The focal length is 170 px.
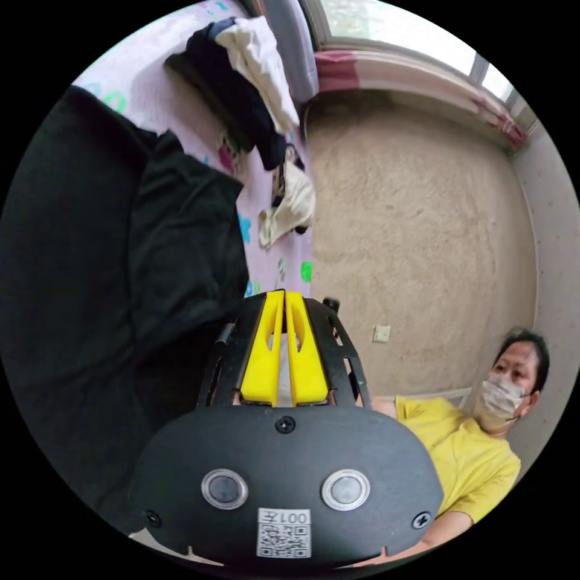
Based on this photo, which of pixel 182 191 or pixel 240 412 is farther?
pixel 182 191

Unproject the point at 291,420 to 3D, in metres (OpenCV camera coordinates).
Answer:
(0.000, 0.041, 0.047)

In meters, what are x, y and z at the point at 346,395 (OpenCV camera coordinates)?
(0.022, 0.041, 0.060)

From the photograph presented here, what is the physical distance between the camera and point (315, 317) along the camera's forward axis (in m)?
0.099

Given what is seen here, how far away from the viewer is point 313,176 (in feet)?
3.064

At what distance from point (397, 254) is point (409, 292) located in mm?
240

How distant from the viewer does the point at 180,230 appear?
0.221m

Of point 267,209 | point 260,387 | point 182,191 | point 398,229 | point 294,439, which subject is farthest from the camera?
point 398,229

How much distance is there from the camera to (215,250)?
0.974 feet

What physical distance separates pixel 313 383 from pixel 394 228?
3.566ft

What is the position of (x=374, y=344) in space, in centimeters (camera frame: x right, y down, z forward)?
(51.2, 31.1, 95.7)

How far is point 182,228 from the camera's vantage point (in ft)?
0.731

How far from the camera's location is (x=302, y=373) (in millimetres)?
70

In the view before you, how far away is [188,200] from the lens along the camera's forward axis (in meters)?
0.224

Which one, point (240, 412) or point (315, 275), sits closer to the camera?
point (240, 412)

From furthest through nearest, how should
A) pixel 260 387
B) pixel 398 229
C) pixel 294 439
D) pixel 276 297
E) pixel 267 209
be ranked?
pixel 398 229 → pixel 267 209 → pixel 276 297 → pixel 260 387 → pixel 294 439

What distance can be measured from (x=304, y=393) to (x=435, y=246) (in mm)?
1209

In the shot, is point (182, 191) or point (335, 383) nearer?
point (335, 383)

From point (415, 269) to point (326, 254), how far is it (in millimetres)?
556

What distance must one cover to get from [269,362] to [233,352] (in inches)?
0.72

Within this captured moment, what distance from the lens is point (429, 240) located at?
0.819m

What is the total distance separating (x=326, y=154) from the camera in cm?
88.7

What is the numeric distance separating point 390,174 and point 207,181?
1.117m
